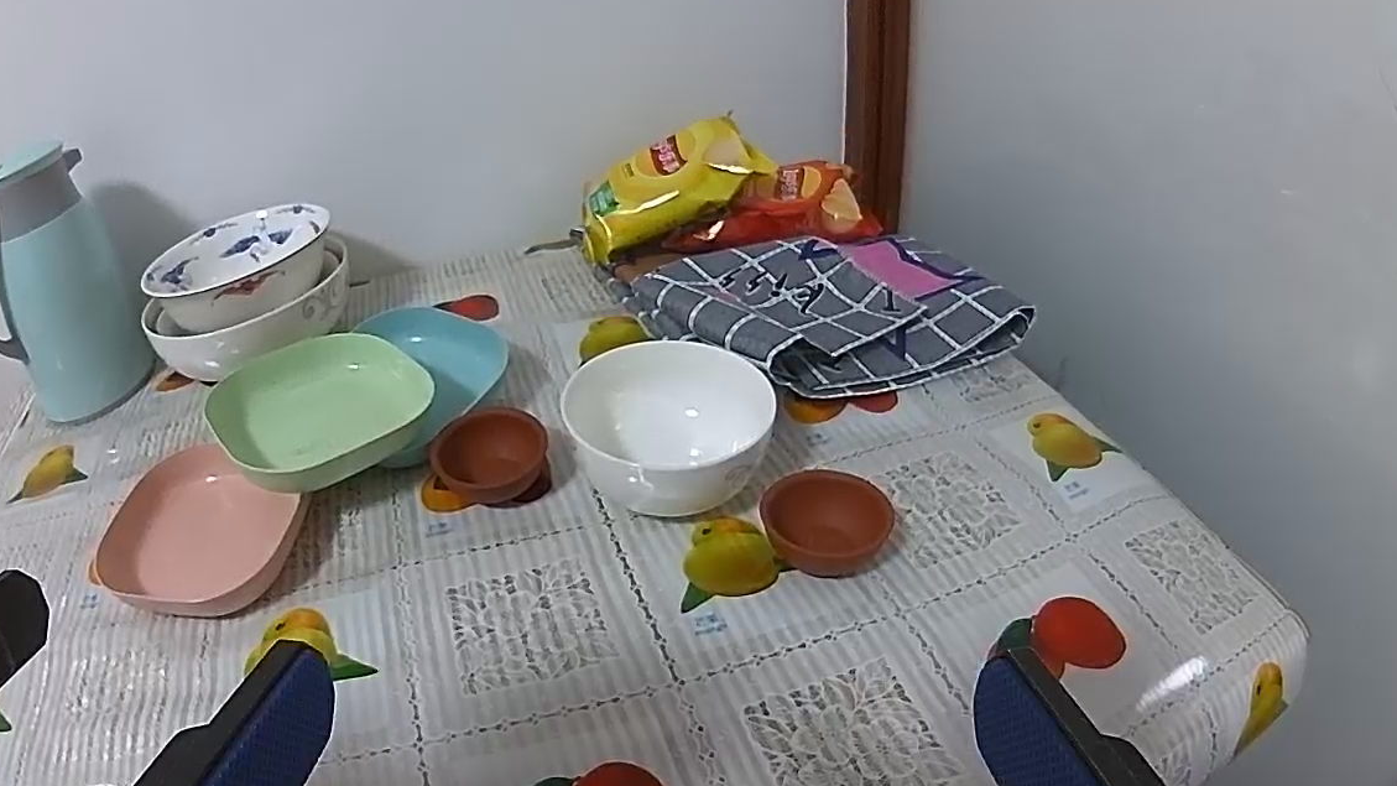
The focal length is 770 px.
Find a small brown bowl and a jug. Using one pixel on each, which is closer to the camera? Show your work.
Small brown bowl: at (828, 525), depth ~ 41.0 cm
Jug: at (66, 296), depth ~ 49.5 cm
Compare the depths: 41.0 < 49.5
Closer to the camera: small brown bowl
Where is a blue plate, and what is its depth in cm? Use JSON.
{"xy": [464, 357], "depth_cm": 54.6}
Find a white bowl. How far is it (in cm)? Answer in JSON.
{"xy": [671, 423], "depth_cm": 47.1}
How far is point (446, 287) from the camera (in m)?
0.690
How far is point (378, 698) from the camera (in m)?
0.336
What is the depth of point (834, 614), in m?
0.372
